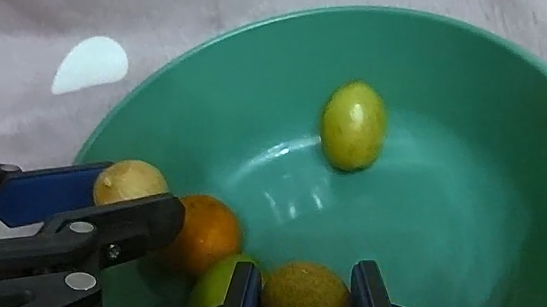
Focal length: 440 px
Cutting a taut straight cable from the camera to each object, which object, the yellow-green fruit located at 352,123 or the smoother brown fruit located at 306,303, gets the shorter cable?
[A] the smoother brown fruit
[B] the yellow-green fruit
A
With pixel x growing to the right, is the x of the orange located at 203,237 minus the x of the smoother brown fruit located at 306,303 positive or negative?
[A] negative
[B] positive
A
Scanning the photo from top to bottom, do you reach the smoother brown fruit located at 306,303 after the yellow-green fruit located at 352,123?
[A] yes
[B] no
A
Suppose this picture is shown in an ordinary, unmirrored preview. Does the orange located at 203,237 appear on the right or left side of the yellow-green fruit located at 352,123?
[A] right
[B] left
B
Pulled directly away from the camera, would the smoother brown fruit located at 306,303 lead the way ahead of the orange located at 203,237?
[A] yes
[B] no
B
